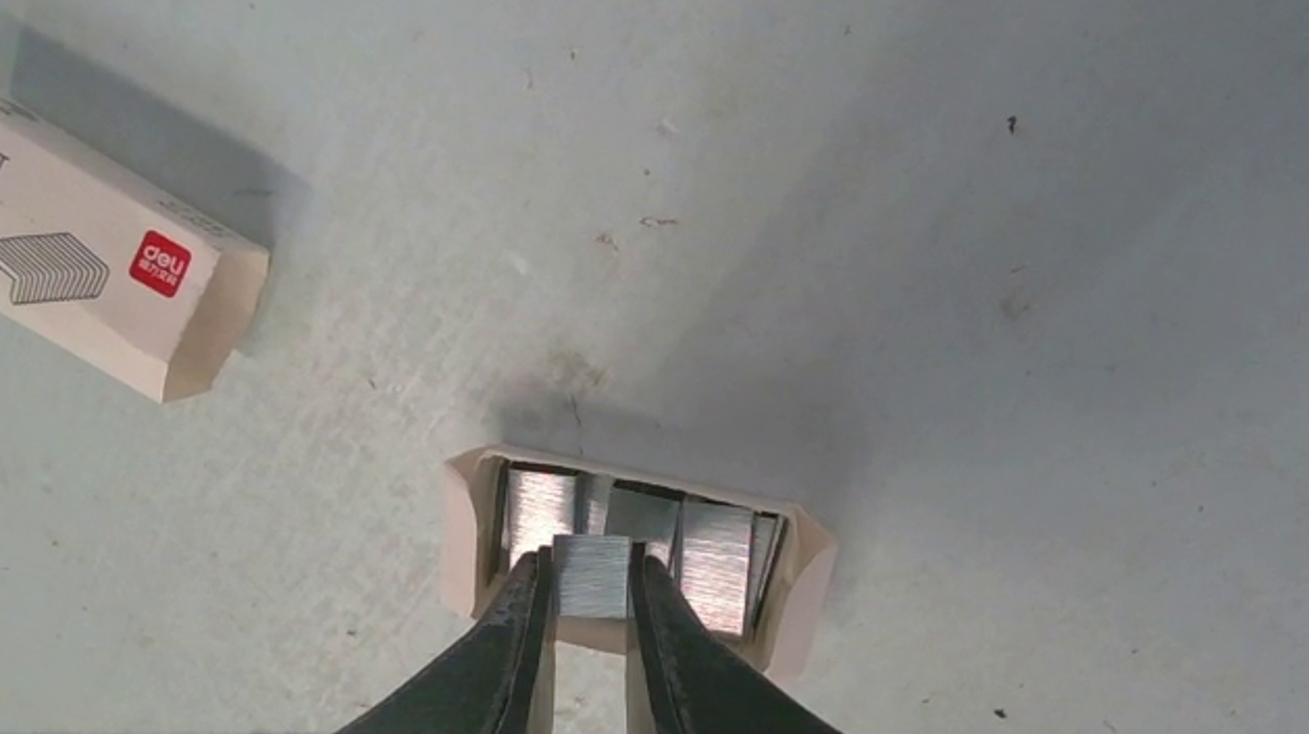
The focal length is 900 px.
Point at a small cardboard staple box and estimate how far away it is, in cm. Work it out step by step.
Pixel: (38, 225)
Opposite edges: (23, 324), (114, 163)
Size in pixels = √((114 - 23)² + (324 - 163)²) = 185 px
Actual size ≈ 3.1 cm
Distance from the camera = focal length × actual size / size in pixels = 900 × 3.1 / 185 = 15.1 cm
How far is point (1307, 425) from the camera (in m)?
0.133
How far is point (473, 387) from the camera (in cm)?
16.1
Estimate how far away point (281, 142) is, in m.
0.149
